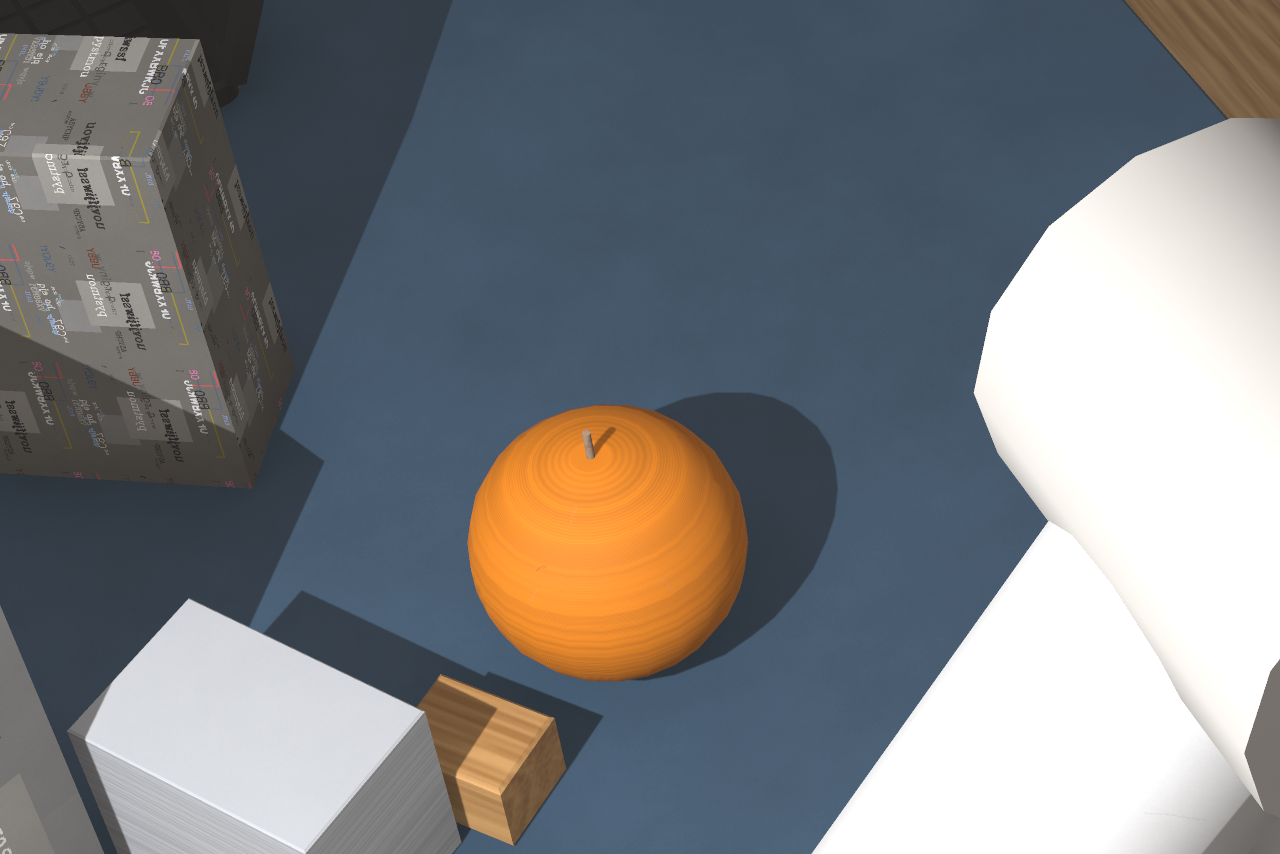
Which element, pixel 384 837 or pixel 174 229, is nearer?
pixel 384 837

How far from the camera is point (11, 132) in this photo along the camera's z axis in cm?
96.2

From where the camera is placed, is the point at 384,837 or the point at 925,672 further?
the point at 925,672

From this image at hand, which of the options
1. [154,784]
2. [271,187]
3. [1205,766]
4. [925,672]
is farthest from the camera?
[271,187]

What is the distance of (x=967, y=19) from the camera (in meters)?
1.167

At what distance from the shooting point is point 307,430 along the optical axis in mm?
1068

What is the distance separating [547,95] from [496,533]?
271 millimetres

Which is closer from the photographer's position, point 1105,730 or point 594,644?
point 1105,730

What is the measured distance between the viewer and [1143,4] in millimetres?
2508

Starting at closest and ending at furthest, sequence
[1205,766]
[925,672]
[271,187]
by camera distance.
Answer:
1. [1205,766]
2. [925,672]
3. [271,187]

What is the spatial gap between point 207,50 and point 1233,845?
26.96 inches

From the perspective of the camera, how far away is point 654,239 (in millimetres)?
1110

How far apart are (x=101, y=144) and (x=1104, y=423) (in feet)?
1.539

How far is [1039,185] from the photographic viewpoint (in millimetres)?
1104

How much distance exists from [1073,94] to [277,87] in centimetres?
29.0

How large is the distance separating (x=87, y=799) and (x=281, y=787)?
111mm

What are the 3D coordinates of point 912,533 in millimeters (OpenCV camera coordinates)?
(85, 33, 1006)

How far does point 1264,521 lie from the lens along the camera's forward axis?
0.527 metres

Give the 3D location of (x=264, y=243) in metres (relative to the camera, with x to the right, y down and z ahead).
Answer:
(-0.131, -0.064, 1.132)

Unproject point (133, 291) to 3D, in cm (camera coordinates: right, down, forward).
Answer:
(-15.5, -4.1, 99.1)

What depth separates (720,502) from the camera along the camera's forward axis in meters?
0.947

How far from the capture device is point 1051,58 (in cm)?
114.7

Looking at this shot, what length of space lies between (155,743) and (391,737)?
0.220 feet
